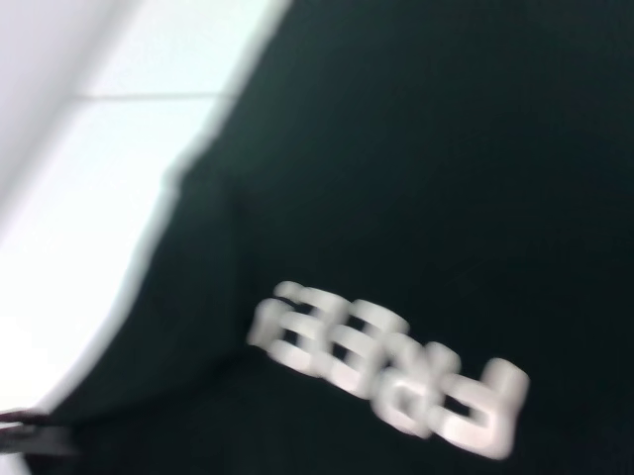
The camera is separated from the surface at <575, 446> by 0.263 m.
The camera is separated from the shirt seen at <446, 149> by 0.389 m.
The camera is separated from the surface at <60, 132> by 0.720 m.
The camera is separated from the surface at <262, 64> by 0.554 m.
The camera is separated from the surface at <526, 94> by 0.376 m.
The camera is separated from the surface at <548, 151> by 0.347 m.
